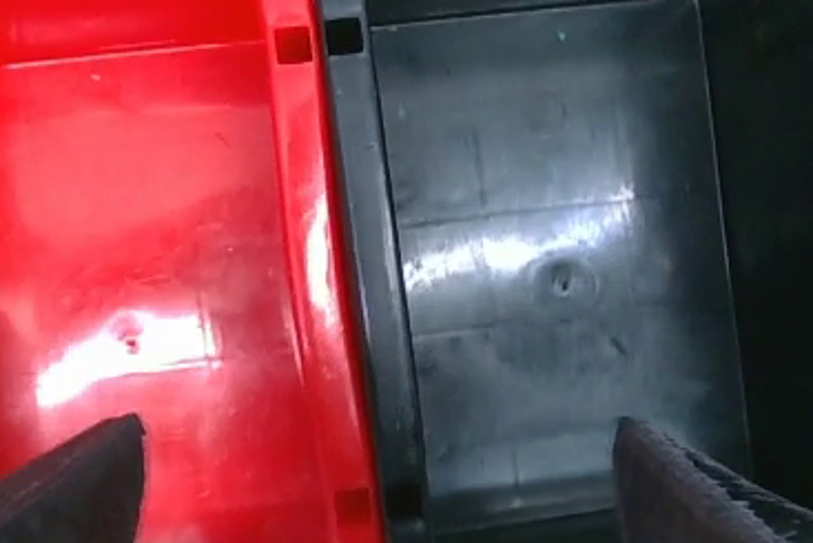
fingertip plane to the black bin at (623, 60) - 132 mm.
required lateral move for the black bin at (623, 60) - Right.
